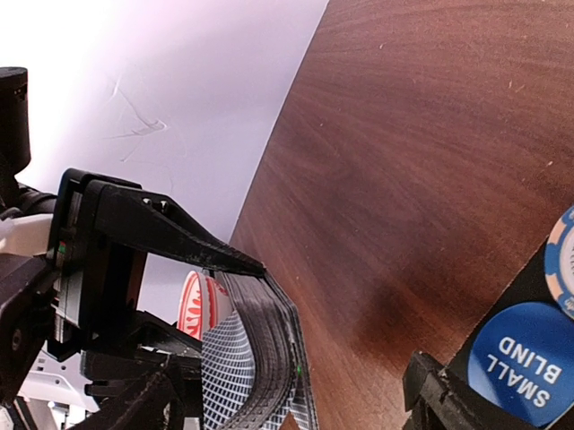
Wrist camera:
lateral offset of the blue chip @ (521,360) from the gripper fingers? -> 8.1 centimeters to the right
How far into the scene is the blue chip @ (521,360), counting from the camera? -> 7.9 centimeters
